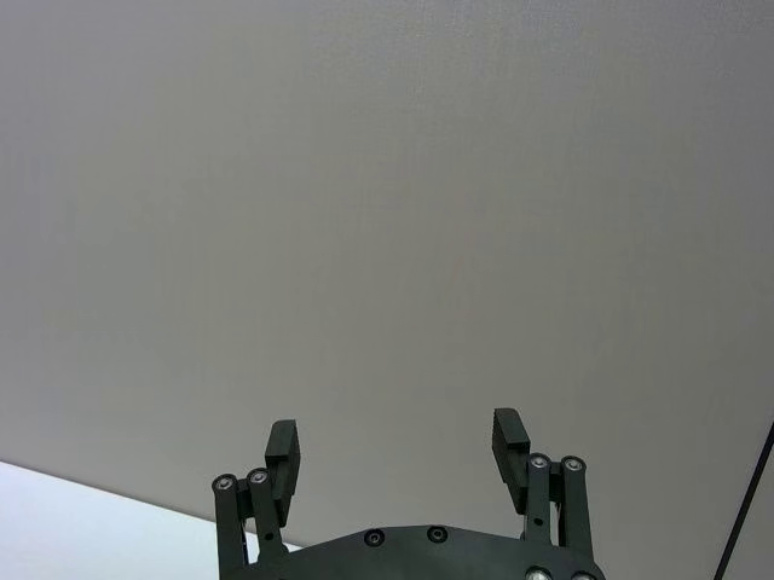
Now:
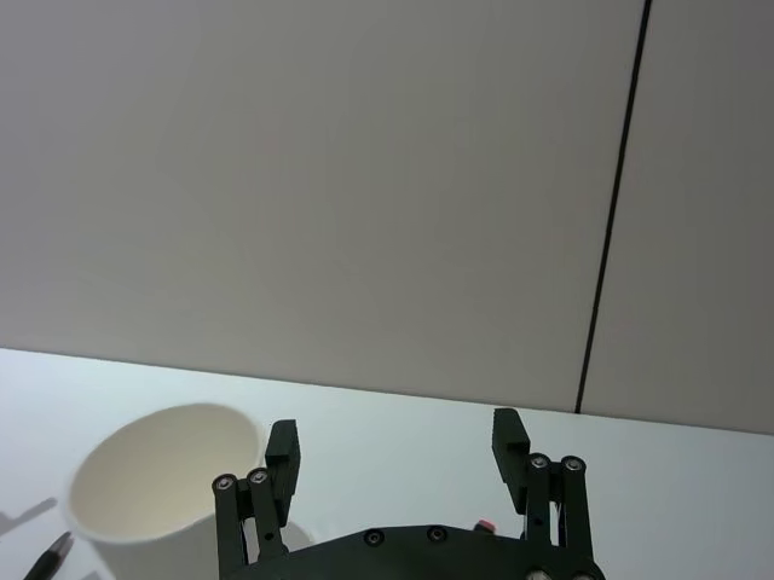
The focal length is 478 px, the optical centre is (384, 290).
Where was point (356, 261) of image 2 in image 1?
[440, 421]
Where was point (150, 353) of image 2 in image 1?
[142, 479]
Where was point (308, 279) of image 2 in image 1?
[373, 431]
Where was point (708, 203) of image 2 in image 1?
out of view
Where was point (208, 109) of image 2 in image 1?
[302, 217]
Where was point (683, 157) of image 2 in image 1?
out of view
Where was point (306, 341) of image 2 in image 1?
[350, 502]
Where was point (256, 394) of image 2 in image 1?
hidden
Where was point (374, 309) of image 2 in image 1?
[448, 481]
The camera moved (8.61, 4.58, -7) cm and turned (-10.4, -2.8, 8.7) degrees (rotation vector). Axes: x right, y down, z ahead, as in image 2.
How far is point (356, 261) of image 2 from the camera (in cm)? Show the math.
Match in image 1: (440, 421)
Lens distortion: small
Corrected for the turn = (440, 421) rotated by (10.4, 2.8, -8.7) degrees = (474, 321)
Parallax in x = 474 - 356 = 118 px
Pixels from centre = 474 - 384 = 90 px
Depth = (focal length × move right - pixels from centre × move ahead) / parallax = (478 × 8.61 - 90 × (-7)) / 118 = (4115.58 - (-630)) / 118 = 4745.58 / 118 = 40.2 cm
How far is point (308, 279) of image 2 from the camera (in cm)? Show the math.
Match in image 1: (373, 431)
Lens distortion: small
Corrected for the turn = (373, 431) rotated by (10.4, 2.8, -8.7) degrees = (411, 339)
Parallax in x = 411 - 308 = 103 px
Pixels from centre = 411 - 384 = 27 px
Depth = (focal length × move right - pixels from centre × move ahead) / parallax = (478 × 8.61 - 27 × (-7)) / 103 = (4115.58 - (-189)) / 103 = 4304.58 / 103 = 41.8 cm
